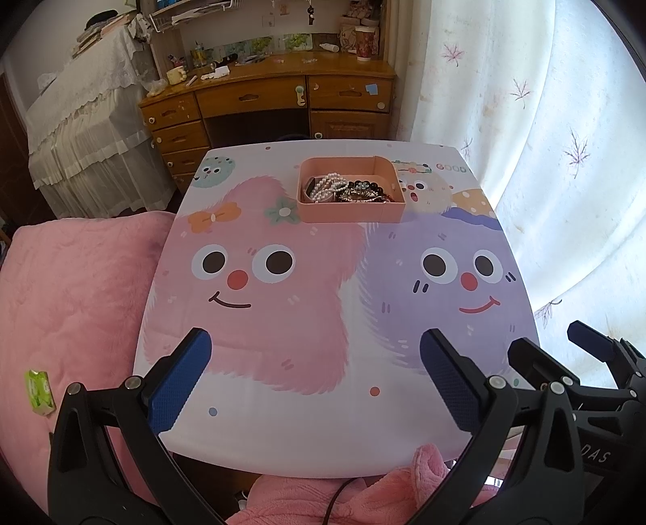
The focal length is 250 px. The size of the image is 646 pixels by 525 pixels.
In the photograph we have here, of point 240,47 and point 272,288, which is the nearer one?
point 272,288

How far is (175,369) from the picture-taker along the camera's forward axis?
0.077 metres

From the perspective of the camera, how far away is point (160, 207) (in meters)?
1.321

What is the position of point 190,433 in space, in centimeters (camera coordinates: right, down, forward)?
(-17.5, 24.8, 24.3)

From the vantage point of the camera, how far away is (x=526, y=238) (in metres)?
0.335

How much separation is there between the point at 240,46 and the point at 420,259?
1529 mm

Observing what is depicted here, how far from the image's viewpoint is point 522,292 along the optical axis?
329 mm

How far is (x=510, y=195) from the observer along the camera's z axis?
36.0cm

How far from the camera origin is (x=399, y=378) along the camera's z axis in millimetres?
284

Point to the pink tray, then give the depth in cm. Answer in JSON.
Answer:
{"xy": [347, 212], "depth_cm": 40.4}

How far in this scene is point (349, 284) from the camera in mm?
361

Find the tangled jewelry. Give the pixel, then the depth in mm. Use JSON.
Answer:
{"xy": [347, 190], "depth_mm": 431}

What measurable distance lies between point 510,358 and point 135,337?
2.338 ft

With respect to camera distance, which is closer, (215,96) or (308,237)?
(308,237)

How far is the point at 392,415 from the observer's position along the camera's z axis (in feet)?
0.843

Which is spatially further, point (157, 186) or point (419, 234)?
point (157, 186)

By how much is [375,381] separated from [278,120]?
1.427m

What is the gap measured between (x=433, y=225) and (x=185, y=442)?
53.6cm

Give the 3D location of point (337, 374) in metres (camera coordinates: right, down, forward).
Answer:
(0.027, 0.155, 0.292)
